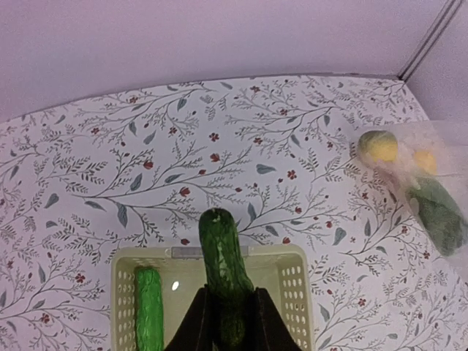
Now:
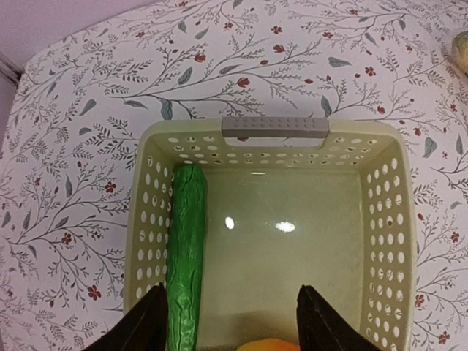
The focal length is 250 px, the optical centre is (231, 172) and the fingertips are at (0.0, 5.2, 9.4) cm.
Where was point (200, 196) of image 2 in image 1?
[158, 293]
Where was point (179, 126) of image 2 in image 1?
[140, 252]
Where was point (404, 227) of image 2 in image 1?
[305, 313]
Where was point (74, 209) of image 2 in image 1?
[49, 294]
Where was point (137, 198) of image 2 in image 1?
[115, 303]
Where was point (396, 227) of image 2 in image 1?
[300, 312]
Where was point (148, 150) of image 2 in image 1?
[118, 266]
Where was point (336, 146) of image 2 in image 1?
[256, 259]
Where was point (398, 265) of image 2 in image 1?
[303, 336]
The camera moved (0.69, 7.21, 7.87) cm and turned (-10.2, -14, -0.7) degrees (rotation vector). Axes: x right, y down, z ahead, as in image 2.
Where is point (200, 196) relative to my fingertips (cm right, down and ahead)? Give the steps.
In image 1: (158, 293)
Lens distortion: too large to triangulate
Depth by eye ~ 22.9 cm
Right of the camera = (x - centre x) * depth / focal length = (200 - 231) * 22.9 / 250 = -2.8 cm
Down from the camera = (y - centre y) * depth / focal length = (196 - 172) * 22.9 / 250 = 2.2 cm
From the fingertips = (right, down, depth) - fingertips = (-2.8, 2.2, 22.9) - (0.0, 5.2, 9.4) = (-2.8, -3.0, 13.5) cm
If I closed now, would that point be between the fingertips? no
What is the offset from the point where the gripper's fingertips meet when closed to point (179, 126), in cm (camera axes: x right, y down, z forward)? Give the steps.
In image 1: (140, 252)
Lens distortion: too large to triangulate
Depth by eye ~ 18.4 cm
Right of the camera = (x - centre x) * depth / focal length = (179 - 231) * 18.4 / 250 = -3.8 cm
Down from the camera = (y - centre y) * depth / focal length = (126 - 172) * 18.4 / 250 = -3.4 cm
From the fingertips = (right, down, depth) - fingertips = (-3.8, -3.4, 18.4) - (0.0, 5.2, 9.4) = (-3.8, -8.6, 9.0) cm
If I closed now, would that point be between the fingertips? no
